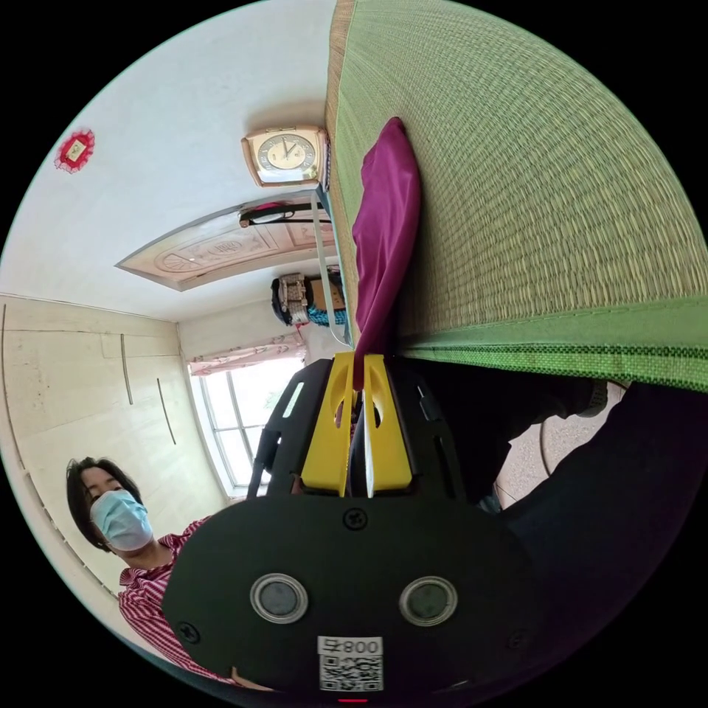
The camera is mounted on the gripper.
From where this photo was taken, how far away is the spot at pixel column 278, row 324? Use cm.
308
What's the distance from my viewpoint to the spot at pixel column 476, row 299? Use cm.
13
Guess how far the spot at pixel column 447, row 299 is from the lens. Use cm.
17
